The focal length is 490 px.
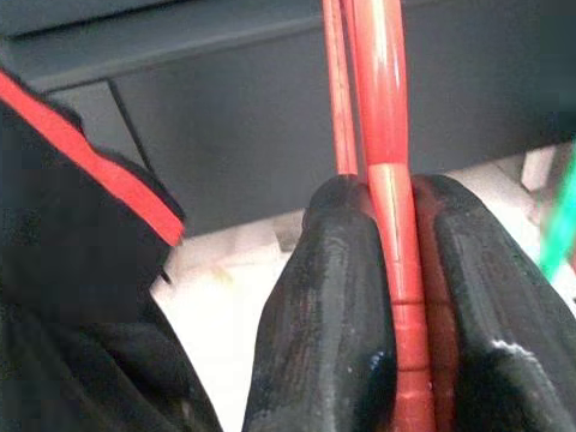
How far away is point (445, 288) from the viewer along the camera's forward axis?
0.210 feet

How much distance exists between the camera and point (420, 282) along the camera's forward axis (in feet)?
0.245

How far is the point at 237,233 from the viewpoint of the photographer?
3.843 feet

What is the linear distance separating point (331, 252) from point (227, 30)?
1.994 ft

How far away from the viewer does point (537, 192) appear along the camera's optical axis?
110.3cm

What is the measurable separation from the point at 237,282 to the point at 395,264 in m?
1.006

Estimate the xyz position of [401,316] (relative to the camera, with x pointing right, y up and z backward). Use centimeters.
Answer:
(1.7, -1.5, -7.3)

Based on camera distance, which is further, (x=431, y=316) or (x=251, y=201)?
(x=251, y=201)

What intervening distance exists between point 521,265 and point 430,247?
0.013 meters

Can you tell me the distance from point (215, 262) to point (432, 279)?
1072mm

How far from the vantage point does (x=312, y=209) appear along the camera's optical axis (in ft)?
0.269

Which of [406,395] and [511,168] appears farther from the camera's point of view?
[511,168]

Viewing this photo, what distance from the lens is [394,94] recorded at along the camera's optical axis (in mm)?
81

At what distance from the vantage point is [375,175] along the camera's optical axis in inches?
3.22

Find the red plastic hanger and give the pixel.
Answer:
(373, 81)

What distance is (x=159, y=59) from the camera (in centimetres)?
61.4

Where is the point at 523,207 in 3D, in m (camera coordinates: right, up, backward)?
(0.538, 0.020, -1.080)

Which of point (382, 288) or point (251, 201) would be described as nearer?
point (382, 288)
